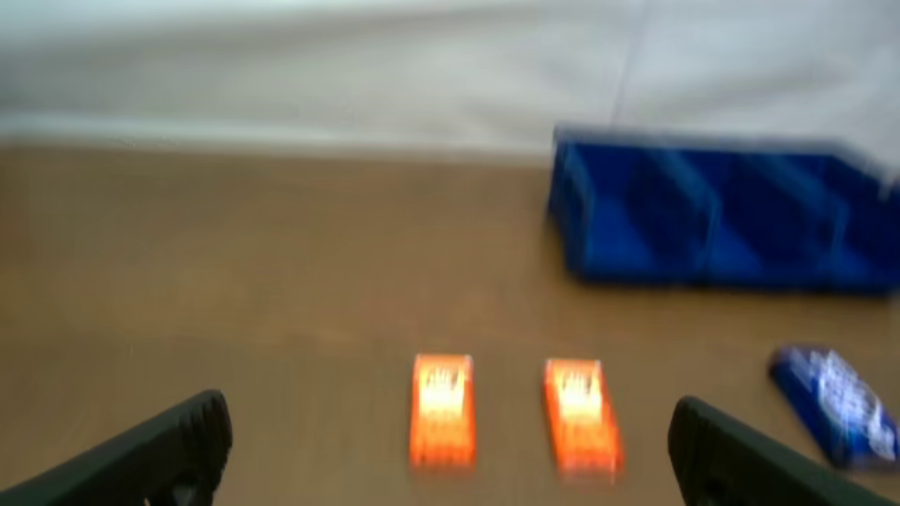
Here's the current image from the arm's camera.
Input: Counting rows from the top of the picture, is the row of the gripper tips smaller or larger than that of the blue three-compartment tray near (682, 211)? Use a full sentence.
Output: The row number is larger for the gripper tips.
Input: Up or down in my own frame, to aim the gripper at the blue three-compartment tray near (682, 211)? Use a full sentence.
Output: For pointing at the blue three-compartment tray near (682, 211), the required vertical shift in the gripper's frame is down.
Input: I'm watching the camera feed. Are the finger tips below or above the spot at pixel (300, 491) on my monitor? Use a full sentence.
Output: The finger tips appear above the spot at pixel (300, 491) in the photo.
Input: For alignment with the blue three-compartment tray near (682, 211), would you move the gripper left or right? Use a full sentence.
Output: In the photo, the blue three-compartment tray near (682, 211) is found to the right of the gripper.
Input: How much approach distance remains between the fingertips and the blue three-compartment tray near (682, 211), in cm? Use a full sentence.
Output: Moving straight along its axis, the tool tip reaches the level of the blue three-compartment tray near (682, 211) after 29.7 centimeters.
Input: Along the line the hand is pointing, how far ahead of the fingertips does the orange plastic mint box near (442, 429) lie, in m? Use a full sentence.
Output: The axial distance from the jaws to the orange plastic mint box near (442, 429) is 0.114 meters.
